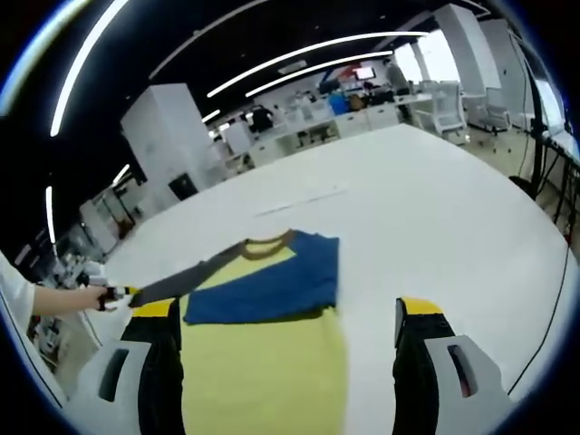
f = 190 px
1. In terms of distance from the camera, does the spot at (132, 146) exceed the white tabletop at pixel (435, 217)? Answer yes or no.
Yes.
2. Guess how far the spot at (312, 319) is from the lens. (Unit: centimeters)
About 23.3 cm.
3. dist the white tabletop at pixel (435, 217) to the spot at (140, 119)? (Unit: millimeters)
Around 3737 mm.
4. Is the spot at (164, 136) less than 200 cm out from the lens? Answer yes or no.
No.
